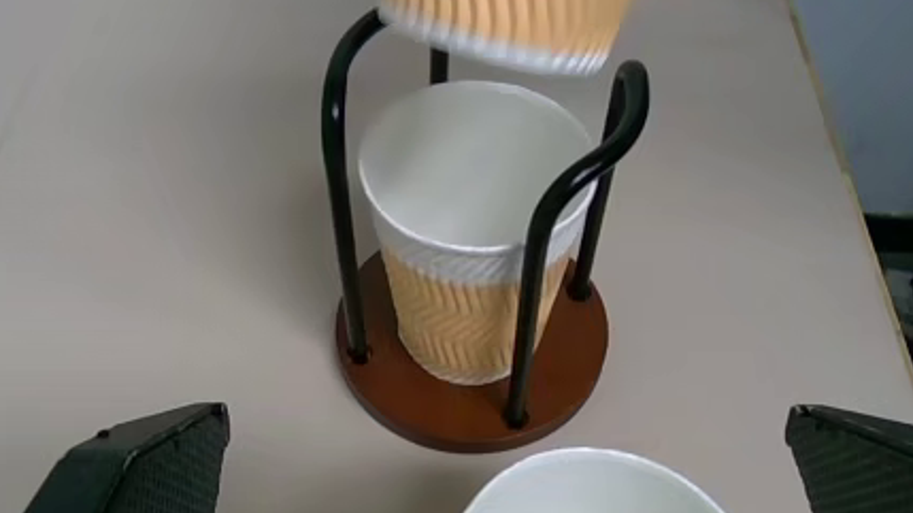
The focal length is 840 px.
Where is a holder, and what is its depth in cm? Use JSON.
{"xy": [454, 418], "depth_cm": 29.6}
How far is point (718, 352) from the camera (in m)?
0.320
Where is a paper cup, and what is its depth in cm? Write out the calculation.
Position in the image: (460, 160)
Edge pixels: (403, 344), (498, 84)
Span in pixels = sqrt((498 - 403)**2 + (344 - 84)**2) = 277 px
Actual span ~ 9.3 cm
Distance = focal length * actual span / span in pixels = 840 * 9.3 / 277 = 28.2 cm
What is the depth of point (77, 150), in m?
0.370
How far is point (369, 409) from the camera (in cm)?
30.3
